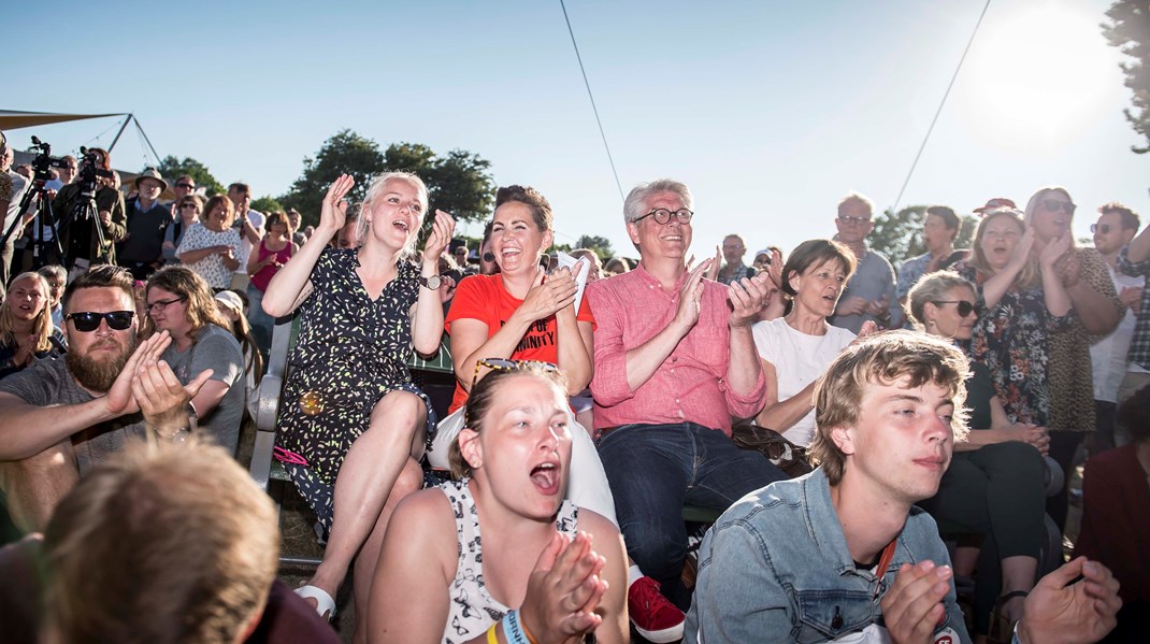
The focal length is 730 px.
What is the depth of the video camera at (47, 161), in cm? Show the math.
Endpoints: (36, 136), (36, 180)
Real size ≈ 36.1 cm
Size in the image = 180 − 136 = 44 px
Distance = focal length × real size / size in the image = 730 × 36.1 / 44 = 598.9 cm
